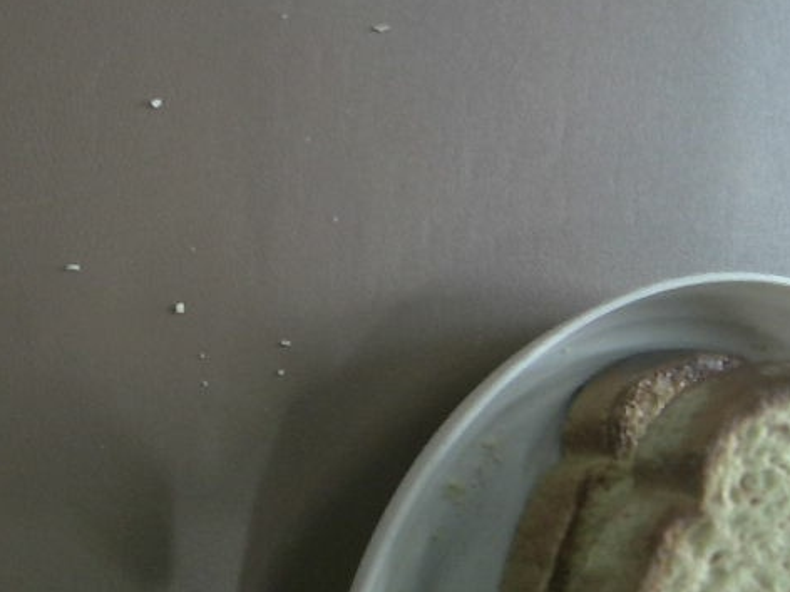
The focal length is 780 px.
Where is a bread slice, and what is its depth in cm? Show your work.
Position in the image: (615, 408)
Edge pixels: (498, 588), (678, 353)
Size in the image = √((678 - 498)² + (588 - 353)²) = 296 px
Real size ≈ 7.1 cm
Depth = focal length × real size / size in the image = 780 × 7.1 / 296 = 18.7 cm
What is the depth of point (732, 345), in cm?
20.3
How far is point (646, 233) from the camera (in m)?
0.206
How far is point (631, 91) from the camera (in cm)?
20.6
